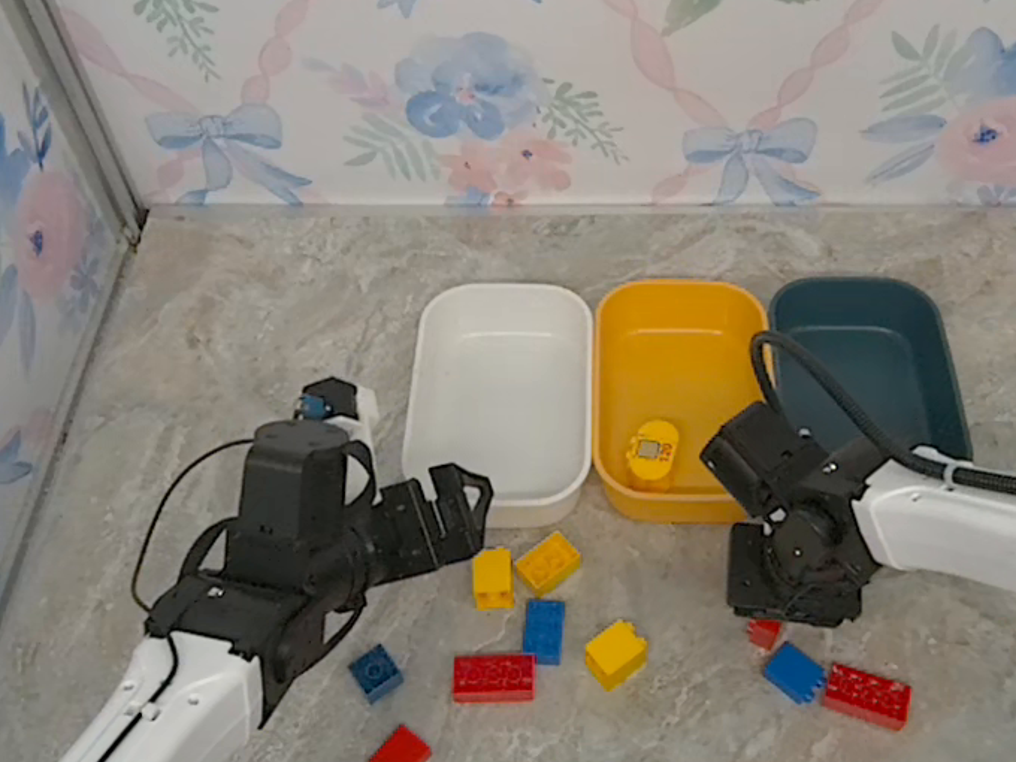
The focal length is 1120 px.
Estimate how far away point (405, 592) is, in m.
0.951
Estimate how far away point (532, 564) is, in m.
0.950
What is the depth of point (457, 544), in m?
0.769
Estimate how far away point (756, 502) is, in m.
0.779
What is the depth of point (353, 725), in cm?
87.8
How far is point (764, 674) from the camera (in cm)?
90.5
